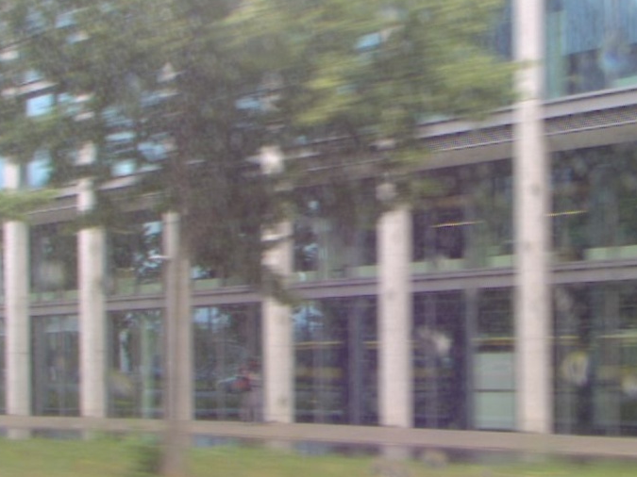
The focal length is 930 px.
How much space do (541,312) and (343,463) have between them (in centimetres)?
738

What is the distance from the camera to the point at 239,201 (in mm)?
14049

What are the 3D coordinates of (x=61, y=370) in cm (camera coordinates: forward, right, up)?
(3318, -898, -451)

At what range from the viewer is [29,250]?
3248 centimetres

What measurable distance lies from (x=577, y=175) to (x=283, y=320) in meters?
8.59

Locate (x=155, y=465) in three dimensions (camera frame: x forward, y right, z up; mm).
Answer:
(12211, -2156, -2885)

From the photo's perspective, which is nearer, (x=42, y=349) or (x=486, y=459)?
(x=486, y=459)

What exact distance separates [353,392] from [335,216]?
1533cm

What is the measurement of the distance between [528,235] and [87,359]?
15.3 meters

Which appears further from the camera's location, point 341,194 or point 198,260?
point 198,260

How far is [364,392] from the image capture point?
92.1 feet

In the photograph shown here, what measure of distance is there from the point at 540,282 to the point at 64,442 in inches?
421

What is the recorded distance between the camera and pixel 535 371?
20.5 meters

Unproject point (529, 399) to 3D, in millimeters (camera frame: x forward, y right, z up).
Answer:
(20524, 4809, -3485)

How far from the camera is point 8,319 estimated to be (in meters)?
32.1

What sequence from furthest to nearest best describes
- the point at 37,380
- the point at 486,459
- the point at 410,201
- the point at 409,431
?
1. the point at 37,380
2. the point at 409,431
3. the point at 486,459
4. the point at 410,201

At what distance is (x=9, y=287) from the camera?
32.2m

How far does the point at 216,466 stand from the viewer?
14.3m

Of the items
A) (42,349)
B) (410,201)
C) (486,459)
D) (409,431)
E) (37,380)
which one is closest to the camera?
(410,201)

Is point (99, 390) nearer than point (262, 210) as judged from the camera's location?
No

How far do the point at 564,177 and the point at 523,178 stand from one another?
216 cm

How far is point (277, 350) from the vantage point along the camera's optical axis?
25.0 m

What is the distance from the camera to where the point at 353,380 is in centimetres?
2780
